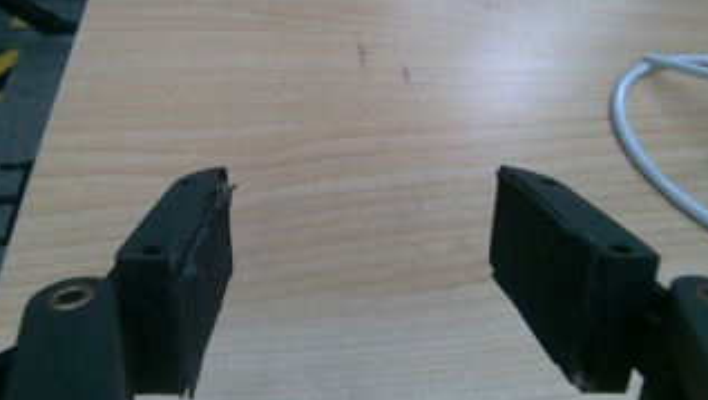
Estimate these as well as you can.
pixel (586, 374) z distance from camera:
8.0 cm
Euclidean pixel (83, 204)–pixel (438, 287):
13.5 cm
pixel (438, 287) camera distance:
17.5 cm
depth of pixel (77, 289):
6.5 cm
spatial distance pixel (77, 289) to pixel (706, 1):
39.9 cm
